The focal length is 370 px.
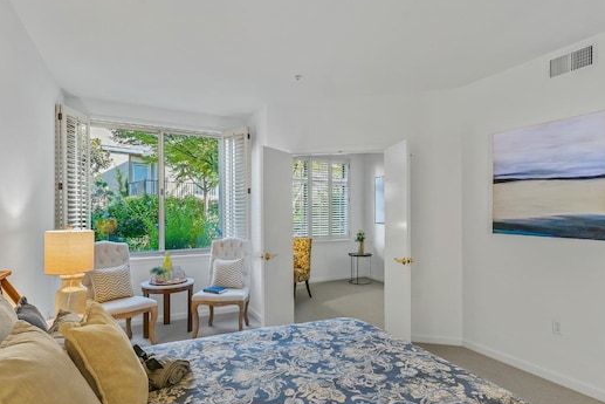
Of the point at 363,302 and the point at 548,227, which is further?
the point at 363,302

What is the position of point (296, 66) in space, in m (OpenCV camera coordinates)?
(-0.05, -1.21, 3.35)

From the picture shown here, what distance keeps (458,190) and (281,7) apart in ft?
8.22

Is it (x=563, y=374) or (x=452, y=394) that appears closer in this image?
(x=452, y=394)

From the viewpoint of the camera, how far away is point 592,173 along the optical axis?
2.68 metres

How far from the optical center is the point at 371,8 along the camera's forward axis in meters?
2.39

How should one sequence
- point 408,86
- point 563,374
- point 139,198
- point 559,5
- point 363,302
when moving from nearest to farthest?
point 559,5, point 563,374, point 408,86, point 139,198, point 363,302

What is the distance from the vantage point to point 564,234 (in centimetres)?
284

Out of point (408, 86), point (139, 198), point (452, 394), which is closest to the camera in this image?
point (452, 394)

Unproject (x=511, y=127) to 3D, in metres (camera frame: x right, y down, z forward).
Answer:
(1.91, -0.68, 3.30)

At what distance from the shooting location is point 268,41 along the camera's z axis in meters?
2.89

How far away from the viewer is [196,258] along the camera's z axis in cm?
490

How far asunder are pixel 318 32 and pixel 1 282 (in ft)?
8.28

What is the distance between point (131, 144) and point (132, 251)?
1.35m

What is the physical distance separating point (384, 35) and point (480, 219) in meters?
2.00

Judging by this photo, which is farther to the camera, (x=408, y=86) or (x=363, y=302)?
(x=363, y=302)

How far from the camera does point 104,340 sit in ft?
4.37

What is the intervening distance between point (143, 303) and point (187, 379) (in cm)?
230

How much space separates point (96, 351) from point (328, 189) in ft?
20.7

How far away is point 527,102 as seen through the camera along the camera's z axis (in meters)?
3.18

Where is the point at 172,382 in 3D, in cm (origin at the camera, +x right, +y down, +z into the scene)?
(-58, 81, 164)

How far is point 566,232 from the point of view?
9.26 ft

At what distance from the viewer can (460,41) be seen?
2.80 m
